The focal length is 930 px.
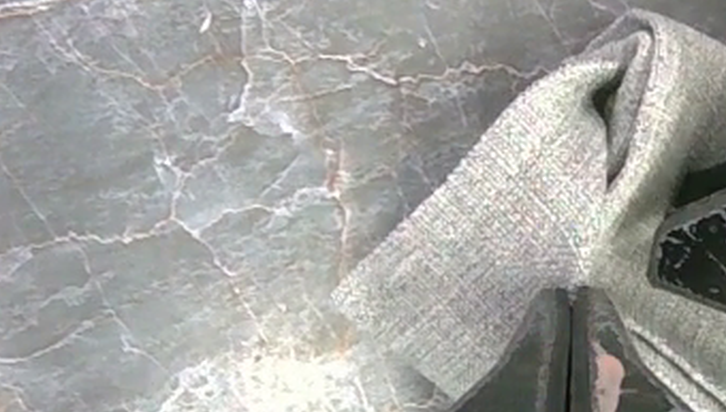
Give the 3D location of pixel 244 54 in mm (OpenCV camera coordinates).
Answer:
(-23, -31, 199)

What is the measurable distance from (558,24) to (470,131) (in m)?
0.03

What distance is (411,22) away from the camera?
197mm

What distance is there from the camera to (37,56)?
0.667ft

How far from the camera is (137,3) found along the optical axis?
0.664 feet

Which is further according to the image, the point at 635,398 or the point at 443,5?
the point at 443,5

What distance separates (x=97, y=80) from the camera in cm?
20.2

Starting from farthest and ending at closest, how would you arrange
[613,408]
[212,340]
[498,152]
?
[212,340], [498,152], [613,408]

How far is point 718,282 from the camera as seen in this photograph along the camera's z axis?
0.494 feet

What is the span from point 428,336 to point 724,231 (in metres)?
0.06

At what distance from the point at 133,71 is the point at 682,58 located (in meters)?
0.11

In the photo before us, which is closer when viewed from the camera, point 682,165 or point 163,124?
point 682,165

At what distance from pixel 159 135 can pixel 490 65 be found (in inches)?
2.68

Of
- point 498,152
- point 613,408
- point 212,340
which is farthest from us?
point 212,340

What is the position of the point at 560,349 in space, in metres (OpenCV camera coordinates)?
(0.025, 0.018, 0.114)

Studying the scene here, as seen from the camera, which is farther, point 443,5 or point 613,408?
point 443,5

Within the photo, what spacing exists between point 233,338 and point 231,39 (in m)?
0.06

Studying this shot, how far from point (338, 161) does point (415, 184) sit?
0.053ft

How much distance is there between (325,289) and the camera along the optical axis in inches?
7.62

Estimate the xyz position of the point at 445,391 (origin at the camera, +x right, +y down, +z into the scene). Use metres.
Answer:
(0.016, 0.036, 0.183)

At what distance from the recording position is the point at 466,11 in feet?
0.64

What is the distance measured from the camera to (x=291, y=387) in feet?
0.63

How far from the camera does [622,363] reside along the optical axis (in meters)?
0.10
